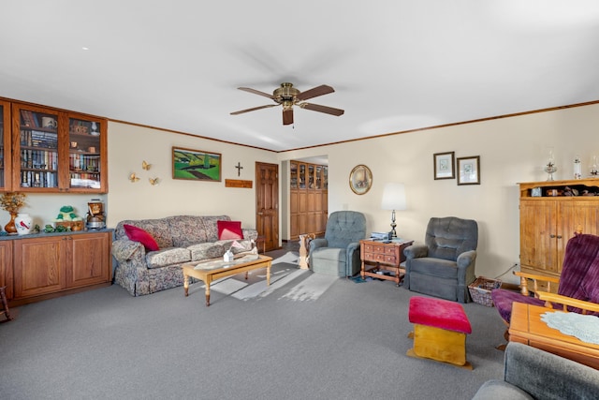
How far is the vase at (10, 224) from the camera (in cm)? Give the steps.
Edge pixels: (11, 212), (10, 234)
True size ≈ 28.0 cm
Size in pixels = √((11 − 10)² + (234 − 212)²) = 22 px
Focal length ≈ 290 px
Depth = focal length × true size / size in pixels = 290 × 28.0 / 22 = 369.1 cm
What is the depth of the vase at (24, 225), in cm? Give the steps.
Edge pixels: (22, 213), (22, 235)
True size ≈ 28.2 cm
Size in pixels = 235 − 213 = 22 px
Depth = focal length × true size / size in pixels = 290 × 28.2 / 22 = 371.7 cm
